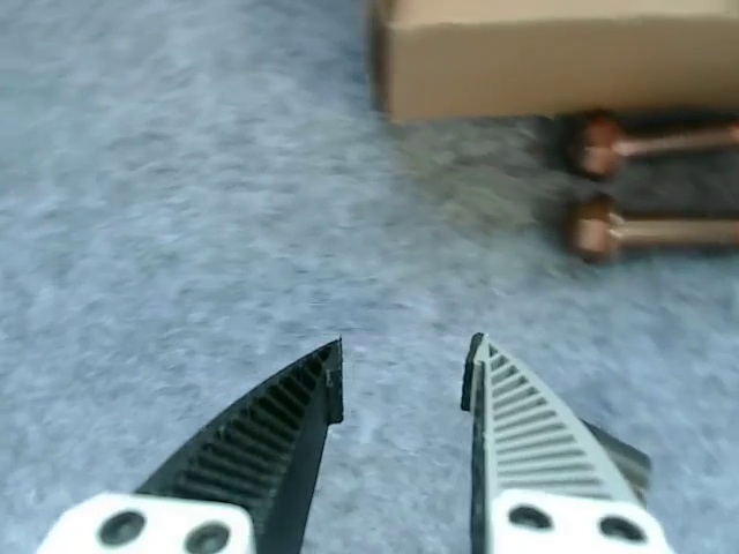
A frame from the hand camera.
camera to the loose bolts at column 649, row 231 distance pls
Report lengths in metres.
The depth is 0.140 m.
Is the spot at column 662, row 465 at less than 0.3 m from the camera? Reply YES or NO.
YES
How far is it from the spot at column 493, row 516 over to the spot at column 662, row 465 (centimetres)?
About 10.4 cm, straight-line.
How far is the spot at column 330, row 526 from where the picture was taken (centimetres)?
Estimated at 14.9 cm.
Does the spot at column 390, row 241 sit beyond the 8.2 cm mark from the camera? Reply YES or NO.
YES
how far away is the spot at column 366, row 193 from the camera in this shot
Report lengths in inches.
The spot at column 366, row 193 sits about 6.0 in away.
